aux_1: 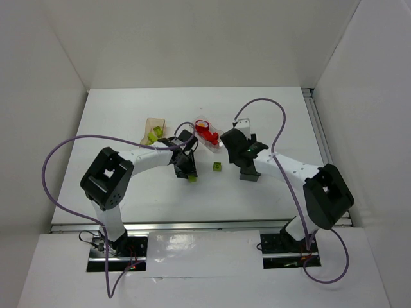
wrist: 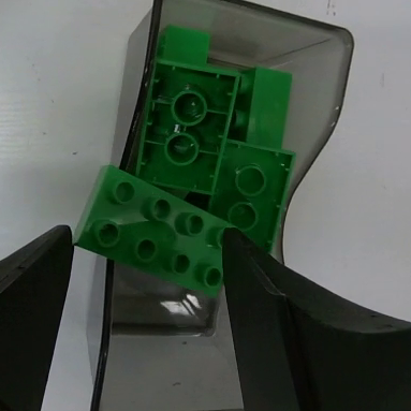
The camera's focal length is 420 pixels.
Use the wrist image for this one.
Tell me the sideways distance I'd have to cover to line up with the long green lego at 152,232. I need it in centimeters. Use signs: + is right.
0.3

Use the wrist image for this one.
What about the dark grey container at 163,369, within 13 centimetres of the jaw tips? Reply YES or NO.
YES.

